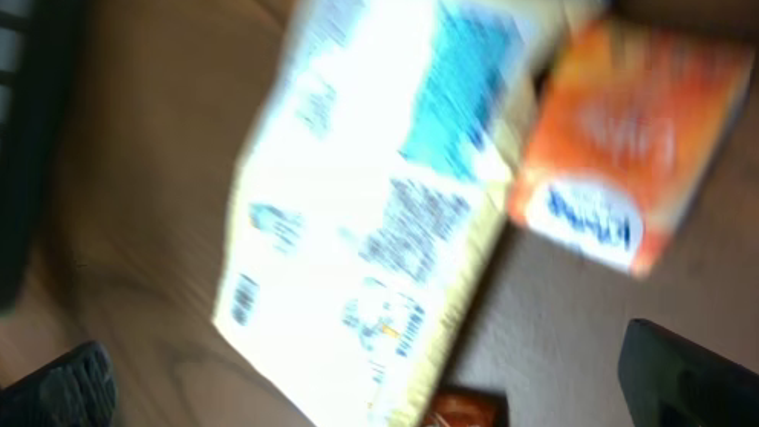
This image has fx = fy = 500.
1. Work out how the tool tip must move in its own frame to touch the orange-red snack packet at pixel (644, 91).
Right 3.5 inches, up 1.5 inches, forward 3.2 inches
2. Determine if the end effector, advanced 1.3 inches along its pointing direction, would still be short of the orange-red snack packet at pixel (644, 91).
Yes
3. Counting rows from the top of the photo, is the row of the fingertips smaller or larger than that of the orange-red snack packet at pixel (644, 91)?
Larger
